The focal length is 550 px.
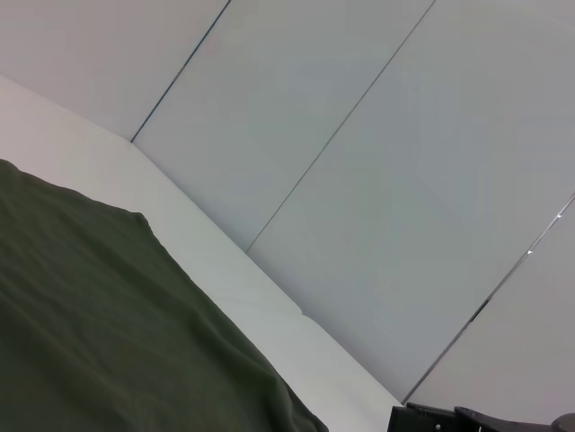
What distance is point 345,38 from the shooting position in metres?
1.037

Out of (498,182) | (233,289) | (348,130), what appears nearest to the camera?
(233,289)

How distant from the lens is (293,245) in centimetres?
100.9

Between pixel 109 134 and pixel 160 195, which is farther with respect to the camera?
pixel 109 134

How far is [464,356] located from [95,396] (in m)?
0.638

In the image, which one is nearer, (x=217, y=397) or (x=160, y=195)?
(x=217, y=397)

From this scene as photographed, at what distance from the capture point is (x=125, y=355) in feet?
1.349

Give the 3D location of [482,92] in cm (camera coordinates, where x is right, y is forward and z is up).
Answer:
(33.1, 91.0, 21.1)

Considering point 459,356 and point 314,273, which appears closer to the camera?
point 459,356

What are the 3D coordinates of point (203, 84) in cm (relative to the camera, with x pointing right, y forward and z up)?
(-16.6, 116.5, 28.9)

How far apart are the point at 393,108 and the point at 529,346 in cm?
44.8

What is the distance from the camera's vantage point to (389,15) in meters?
1.006

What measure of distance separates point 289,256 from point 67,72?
21.08 inches

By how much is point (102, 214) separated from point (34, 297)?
26.4 cm

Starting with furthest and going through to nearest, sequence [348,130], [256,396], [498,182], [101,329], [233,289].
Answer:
[348,130] > [498,182] > [233,289] > [256,396] > [101,329]

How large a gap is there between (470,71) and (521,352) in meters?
0.460

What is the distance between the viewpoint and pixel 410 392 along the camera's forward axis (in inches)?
33.94

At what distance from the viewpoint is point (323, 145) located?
102.3 centimetres

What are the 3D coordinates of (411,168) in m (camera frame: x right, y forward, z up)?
(0.221, 0.938, 0.088)

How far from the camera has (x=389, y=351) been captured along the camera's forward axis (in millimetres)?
888

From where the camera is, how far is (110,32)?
40.82 inches

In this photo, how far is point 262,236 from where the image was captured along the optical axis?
3.424 feet

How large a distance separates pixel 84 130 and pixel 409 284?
25.03 inches
